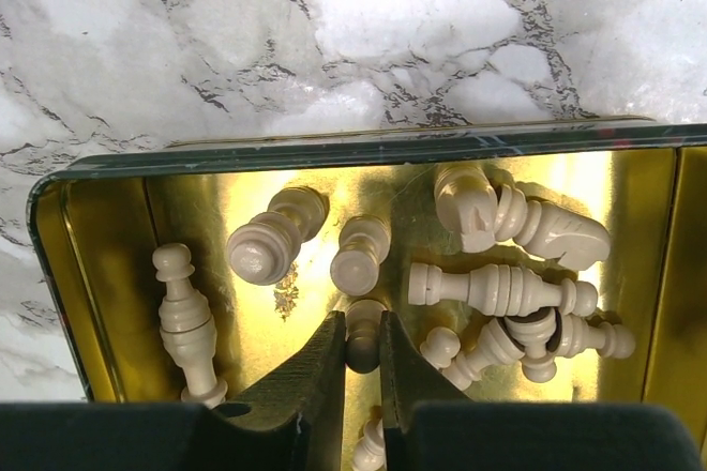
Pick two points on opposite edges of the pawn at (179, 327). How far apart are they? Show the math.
Actual size ~ 1.7 cm
Edges: (160, 332), (213, 320)
Apparent size = sqrt((213 - 160)**2 + (332 - 320)**2) = 54 px
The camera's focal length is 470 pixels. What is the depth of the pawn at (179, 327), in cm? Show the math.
Distance = focal length * actual size / apparent size = 470 * 1.7 / 54 = 14.8 cm
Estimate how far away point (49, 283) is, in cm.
11.0
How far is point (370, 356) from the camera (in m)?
0.132
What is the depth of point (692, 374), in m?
0.130
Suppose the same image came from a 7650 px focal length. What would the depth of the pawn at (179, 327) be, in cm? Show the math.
Distance = focal length * actual size / apparent size = 7650 * 1.7 / 54 = 240.8 cm
